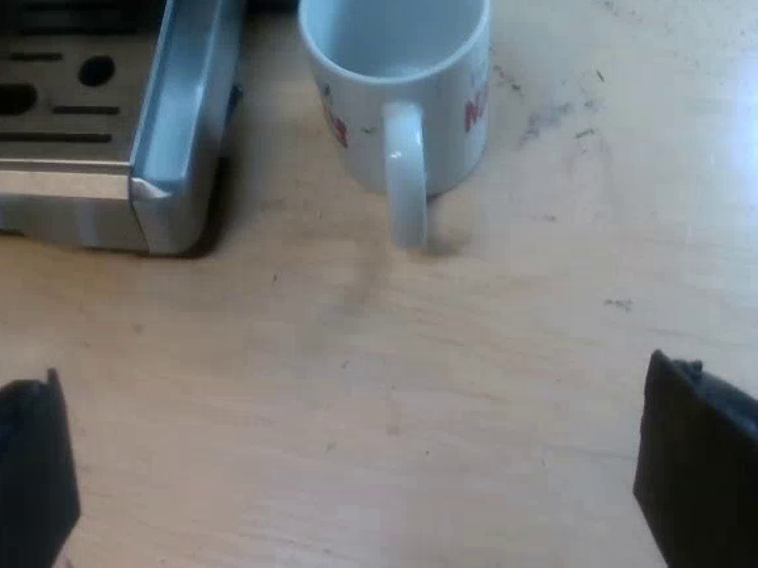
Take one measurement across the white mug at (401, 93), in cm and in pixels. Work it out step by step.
Physical size ≈ 7.7 cm
Endpoints: (320, 93), (488, 93)
Size in the image = 488 − 320 = 168 px
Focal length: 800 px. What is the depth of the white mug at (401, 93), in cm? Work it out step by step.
Depth = focal length × physical size / size in the image = 800 × 7.7 / 168 = 36.7 cm
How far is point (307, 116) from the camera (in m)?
0.44
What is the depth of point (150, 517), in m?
0.36
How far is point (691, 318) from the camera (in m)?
0.36
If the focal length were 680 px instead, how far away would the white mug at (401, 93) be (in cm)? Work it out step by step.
Depth = focal length × physical size / size in the image = 680 × 7.7 / 168 = 31.2 cm
